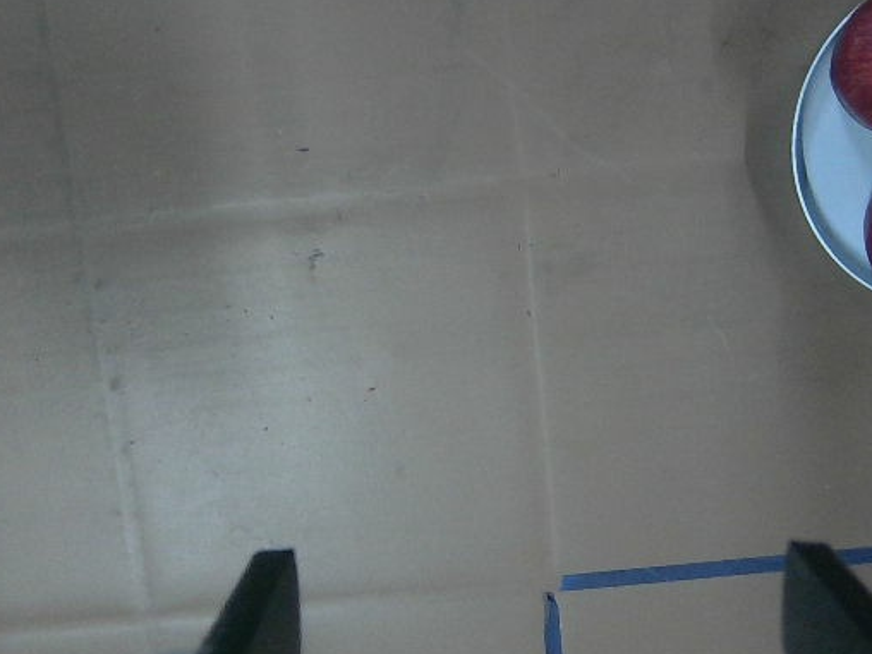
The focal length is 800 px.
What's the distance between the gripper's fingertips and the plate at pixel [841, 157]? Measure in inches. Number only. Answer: 14.0
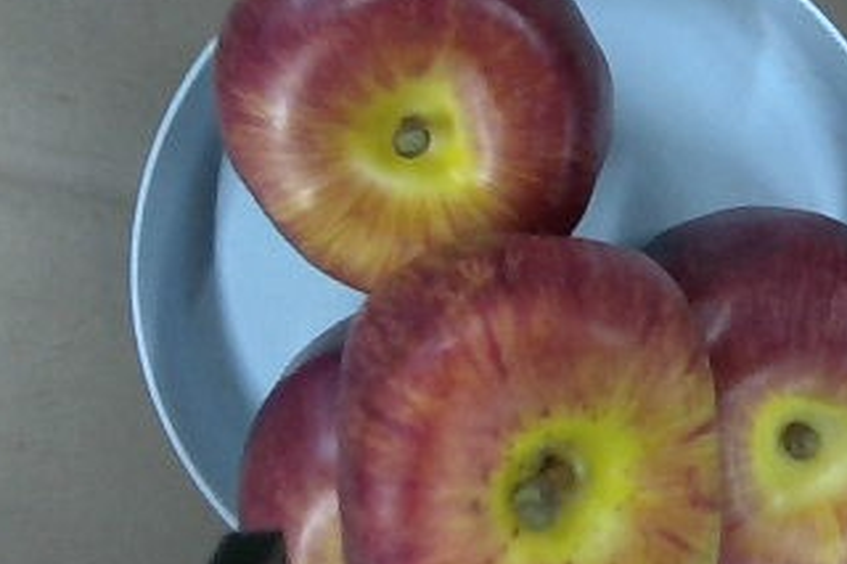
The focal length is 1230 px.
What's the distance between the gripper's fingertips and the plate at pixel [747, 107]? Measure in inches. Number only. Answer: 5.8
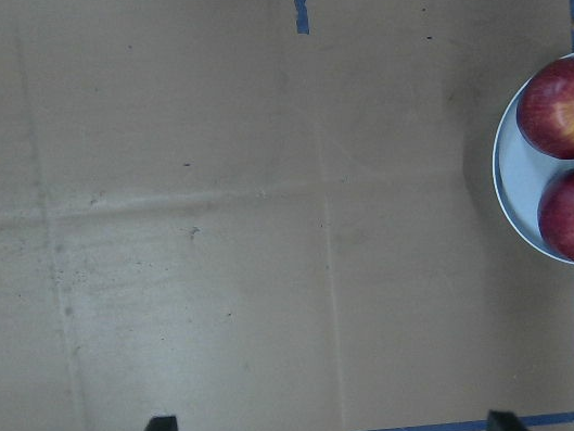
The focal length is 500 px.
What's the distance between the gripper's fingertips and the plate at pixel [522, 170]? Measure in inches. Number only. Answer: 14.2
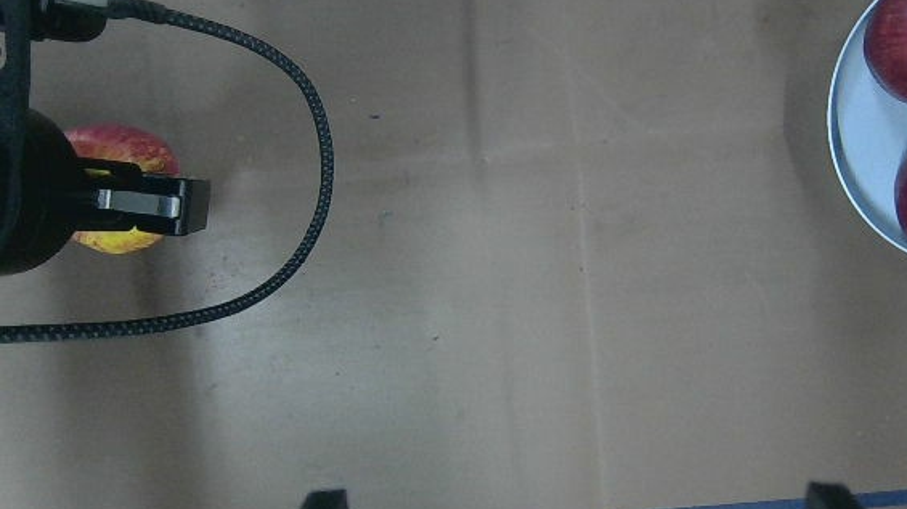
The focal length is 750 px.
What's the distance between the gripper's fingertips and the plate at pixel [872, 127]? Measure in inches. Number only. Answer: 14.3
